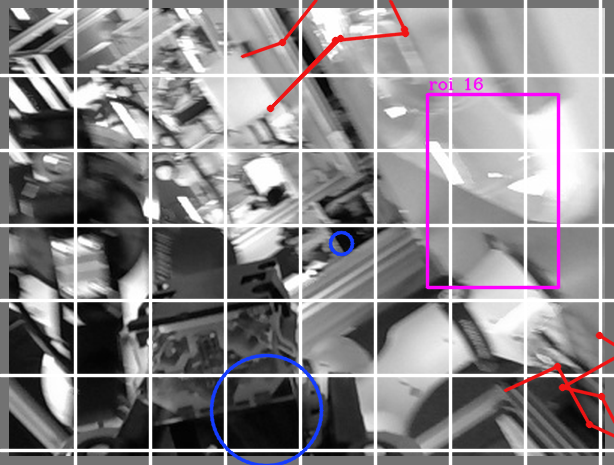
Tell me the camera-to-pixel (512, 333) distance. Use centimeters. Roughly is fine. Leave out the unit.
91
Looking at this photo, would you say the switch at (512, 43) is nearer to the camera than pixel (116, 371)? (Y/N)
Y
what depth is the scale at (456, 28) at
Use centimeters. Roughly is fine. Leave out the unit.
28
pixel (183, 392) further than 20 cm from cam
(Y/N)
N
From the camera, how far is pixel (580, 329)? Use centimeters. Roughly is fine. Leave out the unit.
87
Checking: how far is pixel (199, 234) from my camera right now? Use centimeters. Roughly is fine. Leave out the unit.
32
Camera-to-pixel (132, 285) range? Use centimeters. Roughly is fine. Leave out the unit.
31
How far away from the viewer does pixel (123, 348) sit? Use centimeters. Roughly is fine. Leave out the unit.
32
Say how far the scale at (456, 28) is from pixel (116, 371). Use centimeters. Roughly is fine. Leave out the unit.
25
